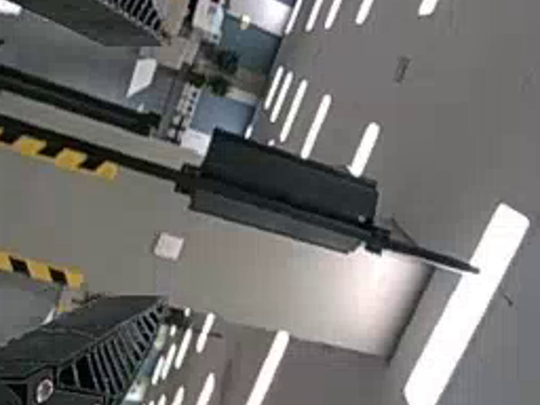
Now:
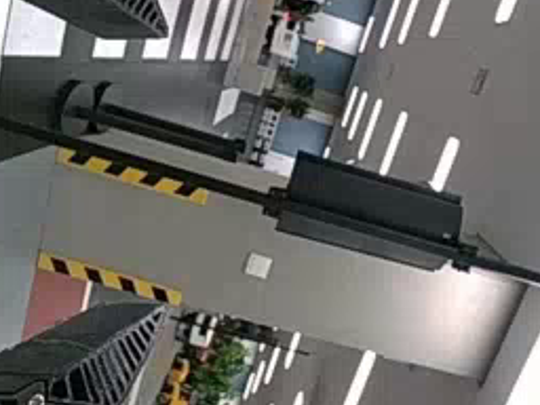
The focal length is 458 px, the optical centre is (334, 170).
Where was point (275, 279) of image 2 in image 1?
[186, 260]
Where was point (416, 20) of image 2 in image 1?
[344, 5]
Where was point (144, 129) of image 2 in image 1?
[43, 95]
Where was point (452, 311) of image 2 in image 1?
[363, 292]
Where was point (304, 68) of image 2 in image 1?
[228, 45]
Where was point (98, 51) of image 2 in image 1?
out of view
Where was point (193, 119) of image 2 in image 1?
[103, 89]
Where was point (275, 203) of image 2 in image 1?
[188, 181]
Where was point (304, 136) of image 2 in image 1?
[226, 114]
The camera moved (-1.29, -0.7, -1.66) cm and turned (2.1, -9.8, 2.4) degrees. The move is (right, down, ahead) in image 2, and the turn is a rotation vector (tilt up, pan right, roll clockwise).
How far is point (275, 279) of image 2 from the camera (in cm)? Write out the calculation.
Same point in image 1: (186, 260)
Lens distortion: small
Corrected for the turn = (186, 260) rotated by (-2.1, 9.8, -2.4) degrees = (272, 278)
Shift in x = 272 - 275 = -3 px, too small to triangulate
Depth by eye ~ 245.1 cm
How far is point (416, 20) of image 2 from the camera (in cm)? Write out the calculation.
Same point in image 1: (344, 5)
Lens distortion: small
Corrected for the turn = (344, 5) rotated by (-2.1, 9.8, -2.4) degrees = (416, 19)
Shift in y = 19 - 20 = -1 px, too small to triangulate
Depth by eye ~ 739.4 cm
